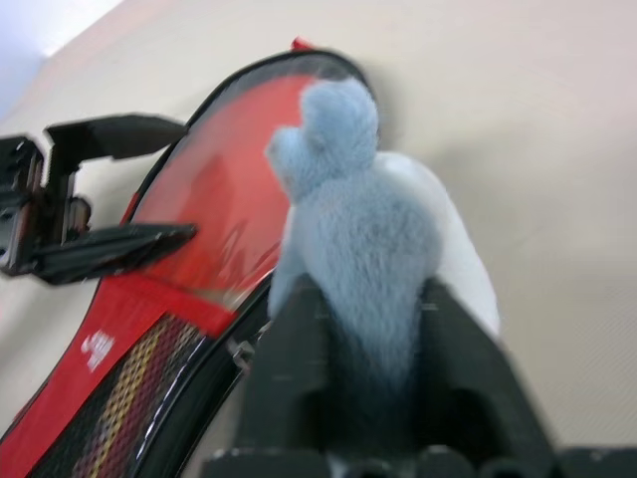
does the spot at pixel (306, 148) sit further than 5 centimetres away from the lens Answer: Yes.
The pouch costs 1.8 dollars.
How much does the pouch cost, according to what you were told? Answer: The pouch costs 1.8 dollars.
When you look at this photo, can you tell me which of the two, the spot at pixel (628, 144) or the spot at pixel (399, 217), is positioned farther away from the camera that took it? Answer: The spot at pixel (628, 144).
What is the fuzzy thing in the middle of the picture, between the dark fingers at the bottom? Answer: A blue-grey plush toy
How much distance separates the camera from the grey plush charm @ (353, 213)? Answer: 7.7 centimetres.
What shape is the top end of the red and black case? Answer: The top end of the case is rounded.
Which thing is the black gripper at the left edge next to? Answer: The black gripper at the left edge is next to the red and black case.
